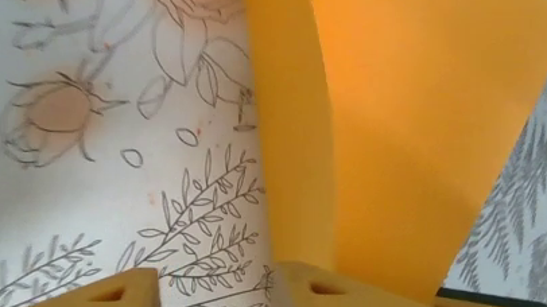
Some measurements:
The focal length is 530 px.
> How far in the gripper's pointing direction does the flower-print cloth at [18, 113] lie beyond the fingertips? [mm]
20 millimetres
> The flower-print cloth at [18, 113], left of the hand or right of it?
Left
